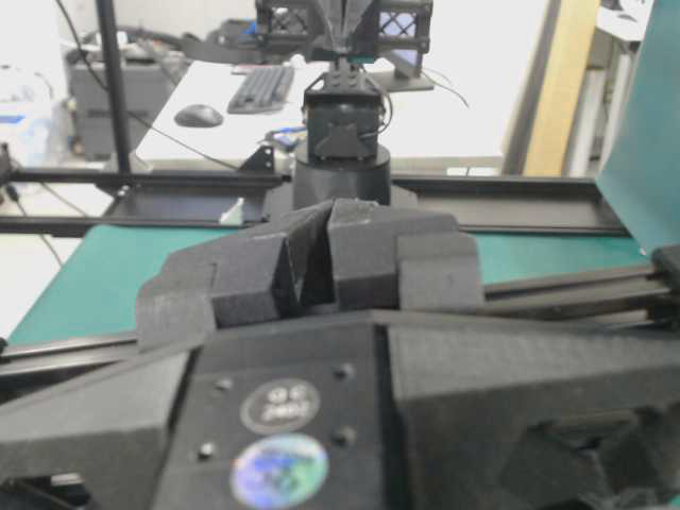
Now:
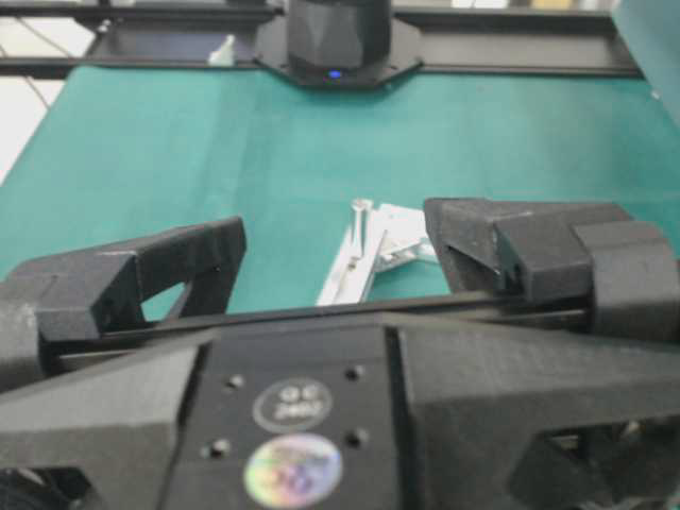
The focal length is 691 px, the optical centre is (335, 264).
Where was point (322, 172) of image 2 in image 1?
hidden
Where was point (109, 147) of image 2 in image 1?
[122, 296]
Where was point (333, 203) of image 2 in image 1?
hidden
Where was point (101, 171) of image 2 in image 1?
[113, 318]
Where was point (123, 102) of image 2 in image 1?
[138, 256]
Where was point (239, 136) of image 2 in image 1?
hidden
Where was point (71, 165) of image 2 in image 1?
[85, 312]
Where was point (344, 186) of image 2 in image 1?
hidden
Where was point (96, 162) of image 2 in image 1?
[108, 309]
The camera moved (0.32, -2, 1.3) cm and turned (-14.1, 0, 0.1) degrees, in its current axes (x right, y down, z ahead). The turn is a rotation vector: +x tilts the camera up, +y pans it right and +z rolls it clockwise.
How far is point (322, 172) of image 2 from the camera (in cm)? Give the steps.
In image 1: hidden, so can't triangulate
Estimated depth: about 52.9 cm
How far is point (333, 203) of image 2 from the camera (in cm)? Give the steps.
In image 1: hidden, so can't triangulate
Estimated depth: about 50.5 cm
